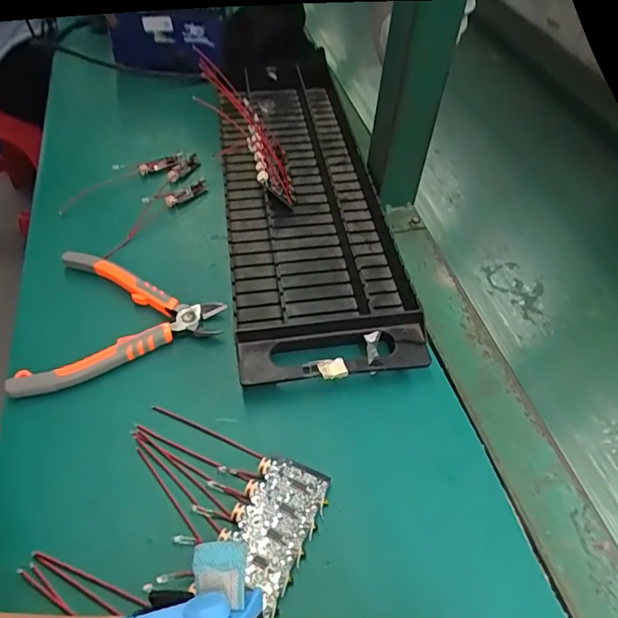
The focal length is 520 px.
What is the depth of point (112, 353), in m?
0.40
